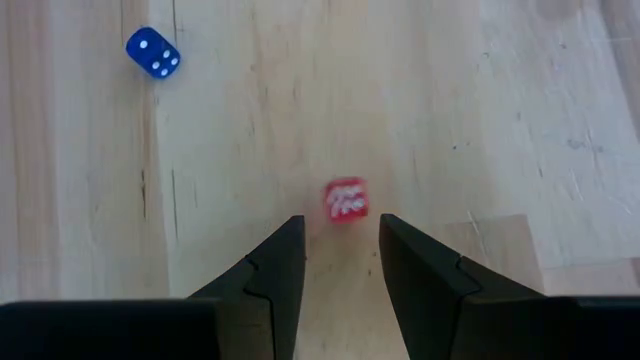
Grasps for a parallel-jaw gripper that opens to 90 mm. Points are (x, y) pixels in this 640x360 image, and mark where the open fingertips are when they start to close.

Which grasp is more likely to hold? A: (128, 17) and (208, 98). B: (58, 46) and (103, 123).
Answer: A

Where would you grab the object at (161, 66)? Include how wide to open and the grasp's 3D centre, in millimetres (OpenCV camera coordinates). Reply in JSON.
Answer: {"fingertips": [[129, 92], [195, 30]], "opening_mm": 37, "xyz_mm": [-63, -48, 132]}

